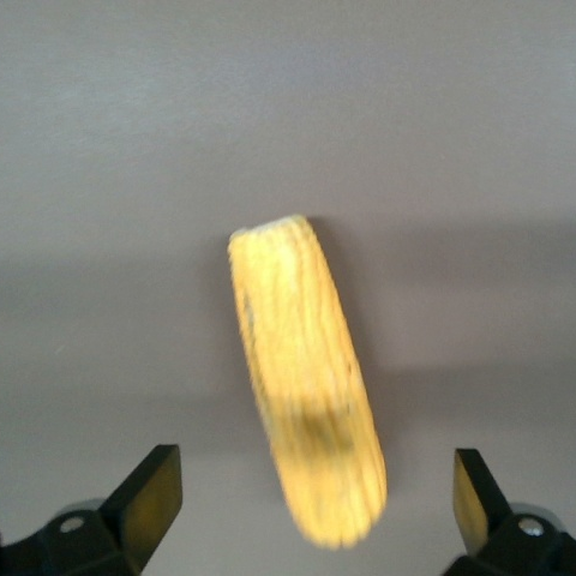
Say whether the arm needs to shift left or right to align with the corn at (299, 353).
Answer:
Left.
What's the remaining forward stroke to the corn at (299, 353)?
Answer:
~1.3 inches.
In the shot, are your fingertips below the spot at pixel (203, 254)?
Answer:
Yes.
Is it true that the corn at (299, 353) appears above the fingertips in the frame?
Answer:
Yes.
